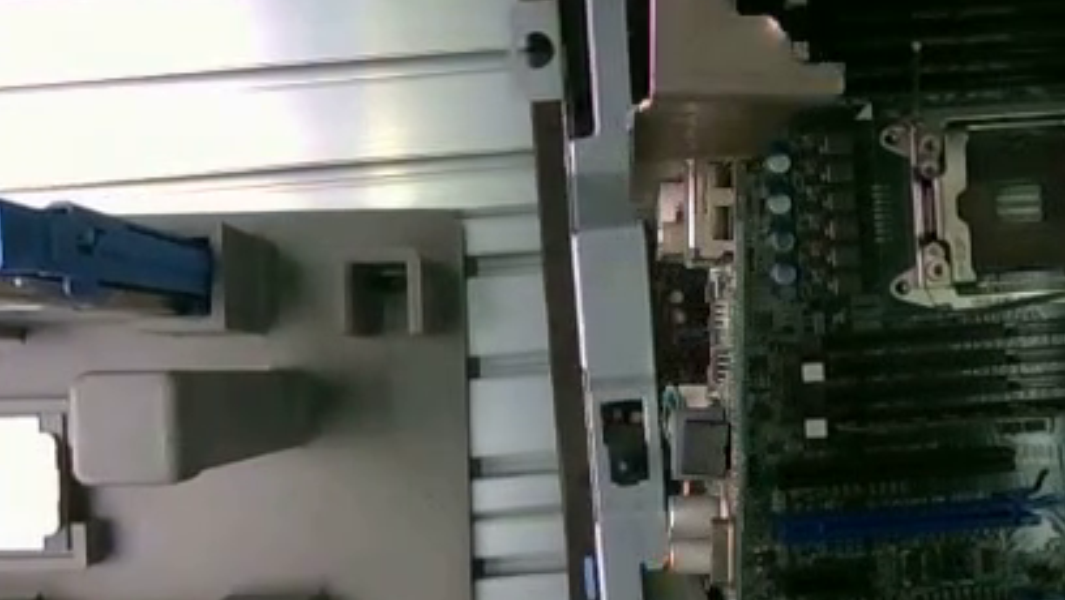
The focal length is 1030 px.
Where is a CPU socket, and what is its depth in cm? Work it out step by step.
Location: (1021, 183)
Endpoints: (1012, 105), (1023, 300)
Apparent span = sqrt((1023 - 1012)**2 + (300 - 105)**2) = 195 px
Actual span ~ 7.3 cm
Depth = focal length * actual span / apparent span = 1030 * 7.3 / 195 = 38.6 cm
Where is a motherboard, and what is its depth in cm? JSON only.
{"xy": [1058, 384], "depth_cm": 38.8}
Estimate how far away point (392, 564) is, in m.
0.402
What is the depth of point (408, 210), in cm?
39.7
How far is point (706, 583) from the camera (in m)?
0.161
